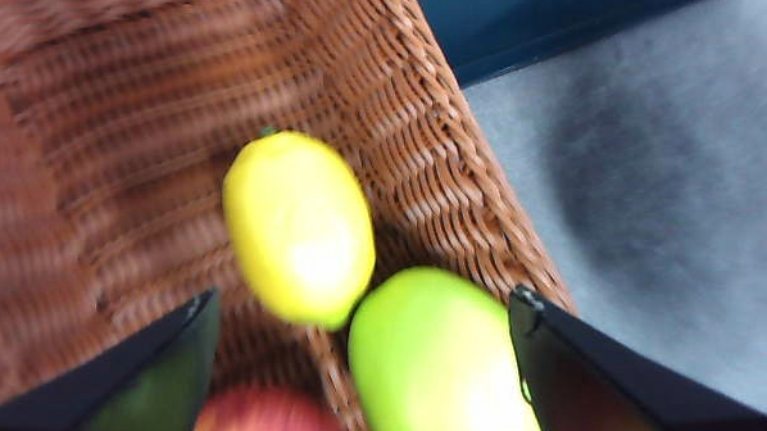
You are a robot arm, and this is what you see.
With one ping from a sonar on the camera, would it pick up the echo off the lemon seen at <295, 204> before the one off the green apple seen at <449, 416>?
No

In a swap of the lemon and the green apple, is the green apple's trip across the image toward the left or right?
Left

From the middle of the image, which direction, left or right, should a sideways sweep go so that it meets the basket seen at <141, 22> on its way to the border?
Left

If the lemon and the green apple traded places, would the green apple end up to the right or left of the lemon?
Left

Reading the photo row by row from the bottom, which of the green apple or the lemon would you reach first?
The green apple

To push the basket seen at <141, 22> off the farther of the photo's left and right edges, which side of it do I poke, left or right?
Left

